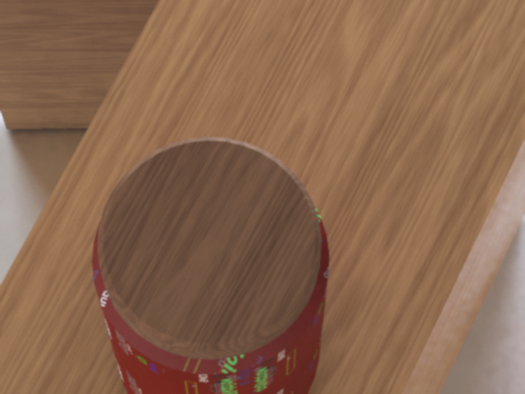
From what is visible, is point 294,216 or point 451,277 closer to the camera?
point 294,216

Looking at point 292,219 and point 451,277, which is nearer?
point 292,219

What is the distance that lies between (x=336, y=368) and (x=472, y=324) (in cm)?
63.1

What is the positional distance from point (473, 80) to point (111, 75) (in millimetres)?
579

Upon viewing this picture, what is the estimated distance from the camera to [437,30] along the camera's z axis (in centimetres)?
80.4

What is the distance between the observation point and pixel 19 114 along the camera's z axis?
1.410m

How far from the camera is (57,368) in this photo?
0.759 meters

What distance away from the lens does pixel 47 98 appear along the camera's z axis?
1.381 meters

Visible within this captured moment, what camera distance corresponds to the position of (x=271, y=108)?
2.602ft

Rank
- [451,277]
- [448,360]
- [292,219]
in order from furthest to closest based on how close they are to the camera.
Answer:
[448,360] > [451,277] > [292,219]

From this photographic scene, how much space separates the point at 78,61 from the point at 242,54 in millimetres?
533

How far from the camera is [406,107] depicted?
0.793 meters

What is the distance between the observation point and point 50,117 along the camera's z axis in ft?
4.649

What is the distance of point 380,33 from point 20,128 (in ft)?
2.201

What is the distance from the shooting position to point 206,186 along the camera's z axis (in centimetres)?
63.4

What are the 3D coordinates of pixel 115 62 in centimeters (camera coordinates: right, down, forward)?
(-9.8, -9.0, 132.3)

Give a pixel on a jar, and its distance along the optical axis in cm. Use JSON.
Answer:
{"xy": [212, 272], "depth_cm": 62.5}

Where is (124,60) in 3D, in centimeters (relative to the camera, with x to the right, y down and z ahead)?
(-9.2, -9.1, 132.0)
